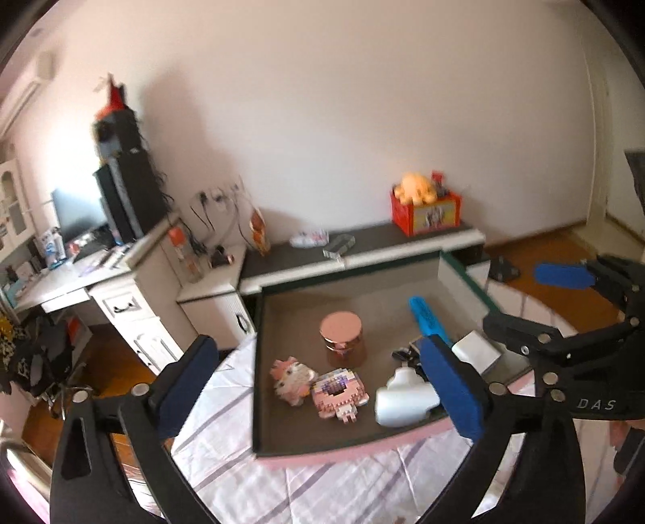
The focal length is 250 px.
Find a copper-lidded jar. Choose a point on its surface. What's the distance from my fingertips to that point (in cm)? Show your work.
Where the fingertips would meet: at (315, 330), depth ~ 13.1 cm
Copper-lidded jar: at (341, 328), depth ~ 25.4 cm
Forward = object depth - fingertip depth = 25.4 - 13.1 = 12.3 cm
Right of the fingertips ~ 2.7 cm
Down from the fingertips ~ 3.1 cm
Distance = sqrt(forward**2 + right**2 + down**2) = sqrt(12.3**2 + 2.7**2 + 3.1**2) = 13.0 cm
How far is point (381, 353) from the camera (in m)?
0.274
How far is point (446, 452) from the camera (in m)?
0.158
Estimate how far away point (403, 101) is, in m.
0.981
